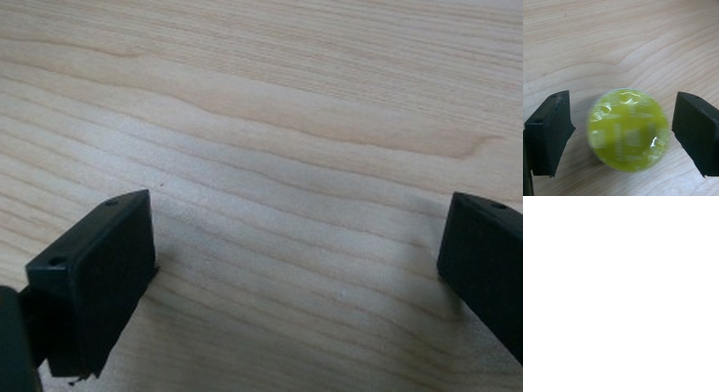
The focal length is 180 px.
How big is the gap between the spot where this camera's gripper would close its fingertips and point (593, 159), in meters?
0.051

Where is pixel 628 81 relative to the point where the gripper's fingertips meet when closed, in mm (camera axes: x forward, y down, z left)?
(51, -23, -6)

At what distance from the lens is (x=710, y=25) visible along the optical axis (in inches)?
8.30

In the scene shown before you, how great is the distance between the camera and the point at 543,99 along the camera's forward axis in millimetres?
144

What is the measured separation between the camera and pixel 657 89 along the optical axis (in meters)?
0.168

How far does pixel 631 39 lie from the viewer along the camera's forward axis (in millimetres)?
183

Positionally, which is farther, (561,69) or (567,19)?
(567,19)

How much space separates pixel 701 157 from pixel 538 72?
0.451ft

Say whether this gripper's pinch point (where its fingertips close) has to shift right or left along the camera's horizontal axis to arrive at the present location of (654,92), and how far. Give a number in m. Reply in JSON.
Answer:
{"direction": "right", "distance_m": 0.030}

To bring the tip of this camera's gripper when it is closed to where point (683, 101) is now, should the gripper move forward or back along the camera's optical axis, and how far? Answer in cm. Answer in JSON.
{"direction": "back", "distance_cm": 1.9}

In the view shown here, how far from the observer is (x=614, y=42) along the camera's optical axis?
0.583 feet

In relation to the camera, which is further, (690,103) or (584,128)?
(584,128)

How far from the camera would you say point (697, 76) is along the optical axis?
18.3 cm

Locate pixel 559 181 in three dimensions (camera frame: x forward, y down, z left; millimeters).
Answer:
(126, 61, 45)

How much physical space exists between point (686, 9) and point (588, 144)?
189 mm

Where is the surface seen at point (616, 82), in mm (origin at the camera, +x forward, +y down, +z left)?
(162, -15, 4)

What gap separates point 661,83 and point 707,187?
9.4cm

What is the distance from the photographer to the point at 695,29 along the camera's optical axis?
20.5cm

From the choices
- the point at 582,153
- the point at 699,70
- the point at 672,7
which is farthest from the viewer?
the point at 672,7

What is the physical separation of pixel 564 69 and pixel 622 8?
97 millimetres

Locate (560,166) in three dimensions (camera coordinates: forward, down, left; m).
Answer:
(0.130, 0.051, 0.045)

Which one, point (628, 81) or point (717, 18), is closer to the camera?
point (628, 81)

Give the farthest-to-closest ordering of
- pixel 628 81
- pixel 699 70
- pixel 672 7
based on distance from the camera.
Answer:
1. pixel 672 7
2. pixel 699 70
3. pixel 628 81

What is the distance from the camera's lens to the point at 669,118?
0.159 metres

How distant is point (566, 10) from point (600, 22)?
0.038m

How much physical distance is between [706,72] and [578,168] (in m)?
0.152

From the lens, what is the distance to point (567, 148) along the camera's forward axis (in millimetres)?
135
